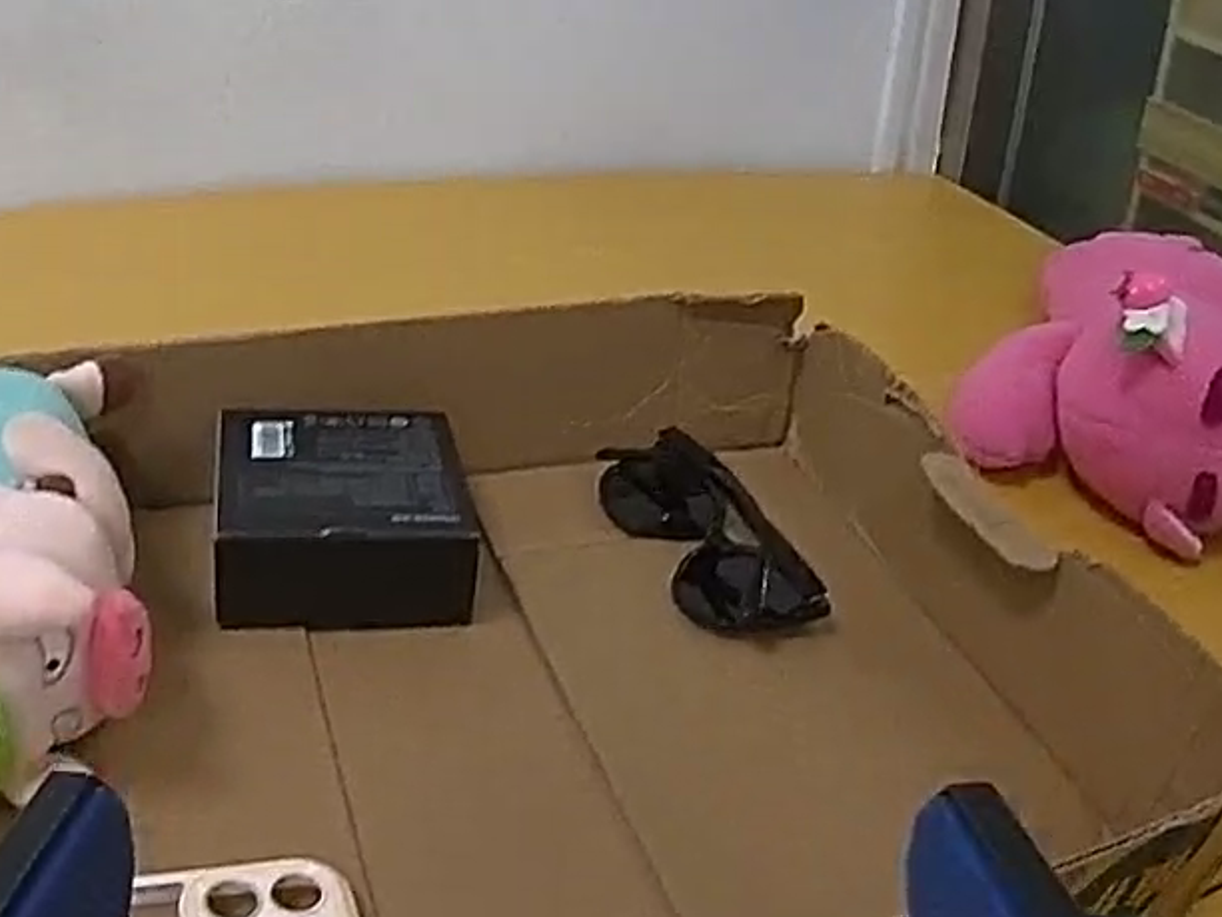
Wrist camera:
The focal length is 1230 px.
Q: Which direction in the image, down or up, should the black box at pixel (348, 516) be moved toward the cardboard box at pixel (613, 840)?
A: Down.
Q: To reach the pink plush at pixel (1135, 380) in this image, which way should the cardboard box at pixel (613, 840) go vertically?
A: Up.
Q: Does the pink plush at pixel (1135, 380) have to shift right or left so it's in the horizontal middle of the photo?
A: Left.
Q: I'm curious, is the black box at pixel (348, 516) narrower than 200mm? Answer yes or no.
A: Yes.
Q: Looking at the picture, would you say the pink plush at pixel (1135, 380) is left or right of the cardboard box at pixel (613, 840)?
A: Right.
